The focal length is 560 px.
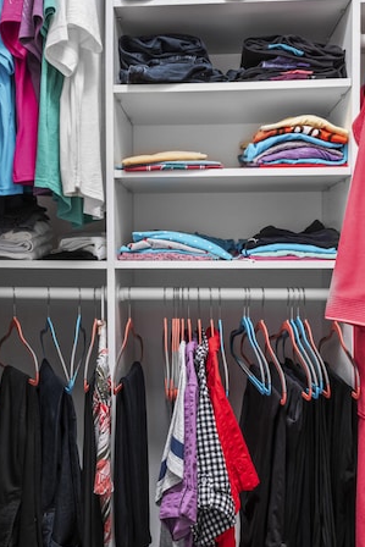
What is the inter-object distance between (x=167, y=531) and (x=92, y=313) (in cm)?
82

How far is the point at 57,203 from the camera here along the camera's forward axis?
5.84ft

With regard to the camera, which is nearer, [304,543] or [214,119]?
[304,543]

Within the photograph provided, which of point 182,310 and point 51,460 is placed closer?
point 51,460

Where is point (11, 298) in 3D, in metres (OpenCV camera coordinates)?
(-0.55, 0.08, 1.82)

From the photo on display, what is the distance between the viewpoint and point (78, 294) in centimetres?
173

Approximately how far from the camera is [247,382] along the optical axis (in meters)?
1.82

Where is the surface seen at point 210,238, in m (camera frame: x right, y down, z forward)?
(0.09, -0.11, 1.82)

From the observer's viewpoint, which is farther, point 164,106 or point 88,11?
point 164,106

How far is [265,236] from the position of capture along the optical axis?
1761 mm

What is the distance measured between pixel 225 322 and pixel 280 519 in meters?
0.72

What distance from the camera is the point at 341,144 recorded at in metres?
1.70

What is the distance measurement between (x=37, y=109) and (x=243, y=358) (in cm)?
96

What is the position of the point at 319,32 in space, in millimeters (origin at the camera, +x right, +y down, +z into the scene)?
(458, -807, 1901)

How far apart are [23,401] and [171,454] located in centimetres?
48

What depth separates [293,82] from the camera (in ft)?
5.39

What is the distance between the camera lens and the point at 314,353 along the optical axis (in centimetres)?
166

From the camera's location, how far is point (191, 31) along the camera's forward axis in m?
1.87

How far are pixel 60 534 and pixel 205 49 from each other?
156 centimetres

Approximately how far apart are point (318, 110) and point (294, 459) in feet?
3.70

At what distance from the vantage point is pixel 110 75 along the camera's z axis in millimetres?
1675
